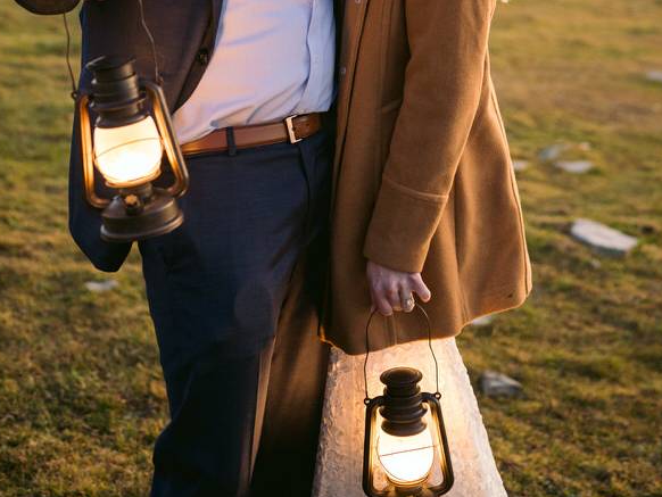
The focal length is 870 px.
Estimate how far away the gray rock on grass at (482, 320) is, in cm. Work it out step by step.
Edges: (470, 324), (495, 317)
True size ≈ 14.8 cm
Size in the image = √((495 − 470)² + (324 − 317)²) = 26 px
Depth = focal length × true size ÷ size in the image = 870 × 14.8 ÷ 26 = 495.2 cm
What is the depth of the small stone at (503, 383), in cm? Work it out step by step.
Edges: (479, 385), (522, 385)
True size ≈ 21.5 cm
Size in the image = 522 − 479 = 43 px
Depth = focal length × true size ÷ size in the image = 870 × 21.5 ÷ 43 = 435.0 cm
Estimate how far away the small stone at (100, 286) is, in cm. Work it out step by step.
Edges: (83, 286), (117, 285)
True size ≈ 19.3 cm
Size in the image = √((117 − 83)² + (286 − 285)²) = 34 px
Depth = focal length × true size ÷ size in the image = 870 × 19.3 ÷ 34 = 493.9 cm
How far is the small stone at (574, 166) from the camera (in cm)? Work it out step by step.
Edges: (555, 166), (593, 165)
True size ≈ 35.3 cm
Size in the image = √((593 − 555)² + (166 − 165)²) = 38 px
Depth = focal length × true size ÷ size in the image = 870 × 35.3 ÷ 38 = 808.2 cm
